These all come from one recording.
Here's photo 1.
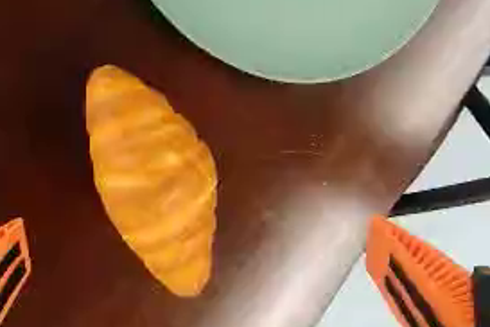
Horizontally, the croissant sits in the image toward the left.
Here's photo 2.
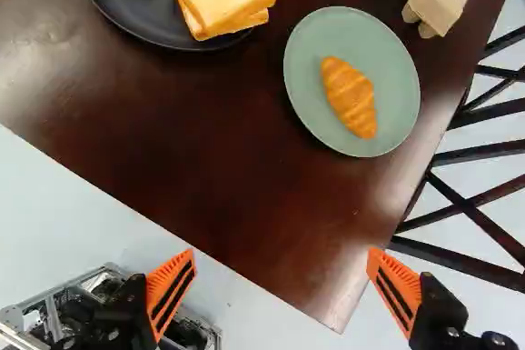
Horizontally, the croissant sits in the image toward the right.
